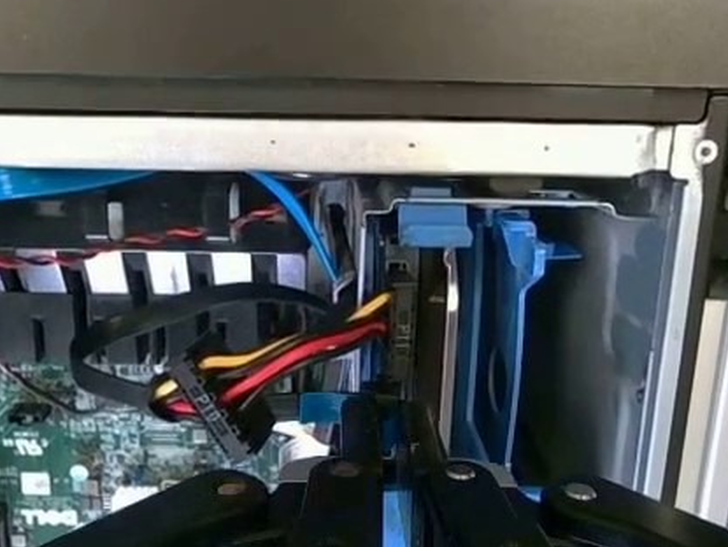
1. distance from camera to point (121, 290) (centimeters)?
Approximately 22.4 centimeters
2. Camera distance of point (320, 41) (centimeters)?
Approximately 13.3 centimeters
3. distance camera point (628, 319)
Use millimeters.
Approximately 186 millimeters
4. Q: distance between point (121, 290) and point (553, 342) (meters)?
Approximately 0.143 meters
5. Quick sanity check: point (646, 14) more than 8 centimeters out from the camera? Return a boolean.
True
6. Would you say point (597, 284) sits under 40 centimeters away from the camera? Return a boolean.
True
